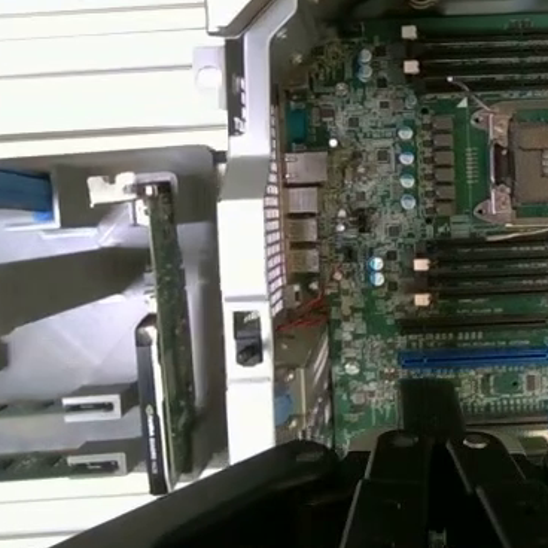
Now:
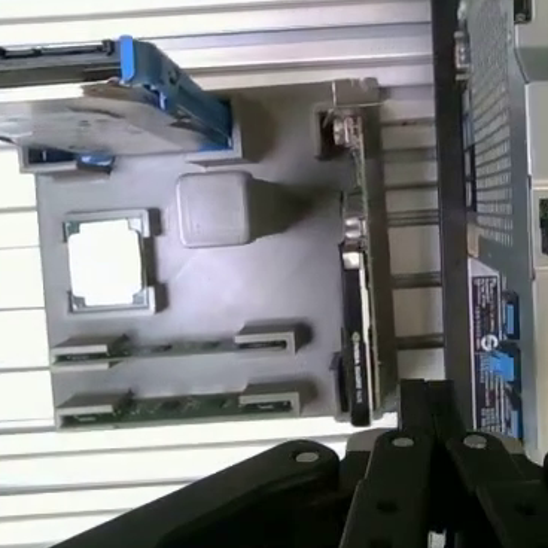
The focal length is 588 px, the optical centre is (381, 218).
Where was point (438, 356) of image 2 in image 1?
hidden
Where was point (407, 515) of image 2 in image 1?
on the gripper
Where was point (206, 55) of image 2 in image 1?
[47, 120]
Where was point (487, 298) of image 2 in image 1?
hidden
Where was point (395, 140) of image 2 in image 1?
hidden
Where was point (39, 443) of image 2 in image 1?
out of view
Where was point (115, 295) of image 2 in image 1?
out of view
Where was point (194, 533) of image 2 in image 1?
on the gripper
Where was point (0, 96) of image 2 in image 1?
out of view
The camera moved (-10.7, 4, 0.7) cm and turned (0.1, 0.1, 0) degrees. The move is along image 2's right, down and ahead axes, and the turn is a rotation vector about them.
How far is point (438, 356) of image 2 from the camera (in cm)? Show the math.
Match in image 1: hidden, so can't triangulate
Depth by eye ≈ 37.3 cm
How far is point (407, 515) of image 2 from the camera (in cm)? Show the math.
Match in image 1: it moves with the camera, so can't triangulate
Depth by eye ≈ 8.2 cm
